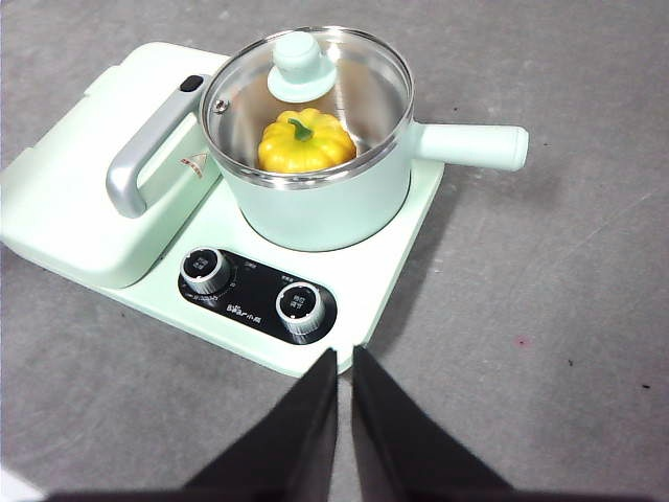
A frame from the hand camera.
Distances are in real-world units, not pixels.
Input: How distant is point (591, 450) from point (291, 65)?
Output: 334mm
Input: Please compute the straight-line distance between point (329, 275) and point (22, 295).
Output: 312mm
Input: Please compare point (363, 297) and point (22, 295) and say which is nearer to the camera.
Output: point (363, 297)
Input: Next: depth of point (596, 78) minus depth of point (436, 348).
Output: 145mm
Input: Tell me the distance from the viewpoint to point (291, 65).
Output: 309mm
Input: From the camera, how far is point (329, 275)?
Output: 365mm
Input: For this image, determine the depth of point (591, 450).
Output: 331mm
